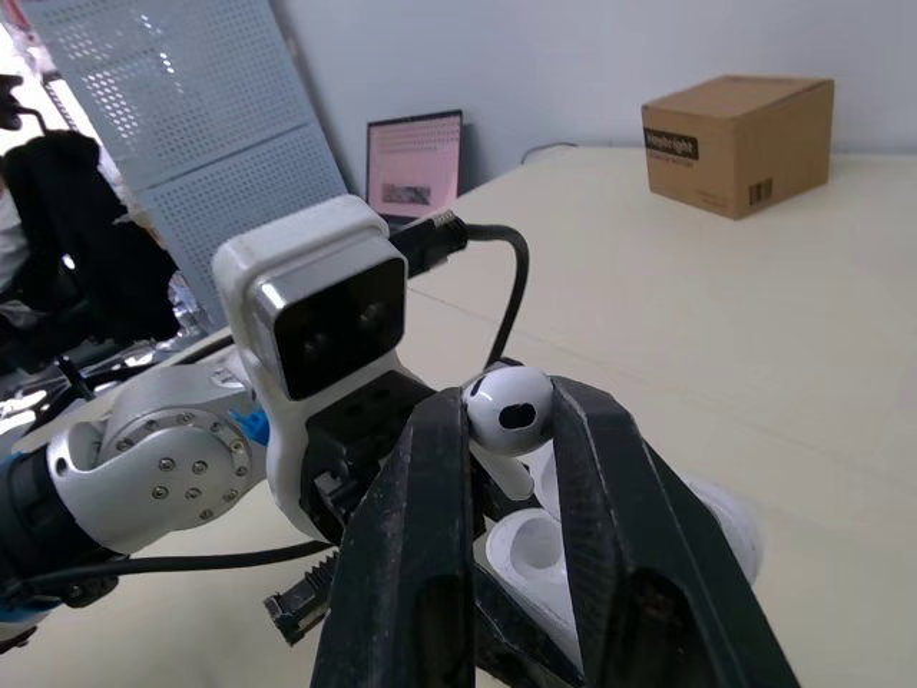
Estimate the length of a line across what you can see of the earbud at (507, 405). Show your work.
Physical size ~ 1.5 cm
Opposite edges: (507, 367), (507, 455)
Apparent size = 455 - 367 = 88 px
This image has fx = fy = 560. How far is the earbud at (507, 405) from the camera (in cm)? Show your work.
Distance = focal length * physical size / apparent size = 560 * 1.5 / 88 = 9.5 cm
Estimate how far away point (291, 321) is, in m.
0.147
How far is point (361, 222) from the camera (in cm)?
15.9
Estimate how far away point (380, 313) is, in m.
0.168
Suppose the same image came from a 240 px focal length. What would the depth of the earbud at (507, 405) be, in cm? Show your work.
Distance = focal length * physical size / apparent size = 240 * 1.5 / 88 = 4.1 cm
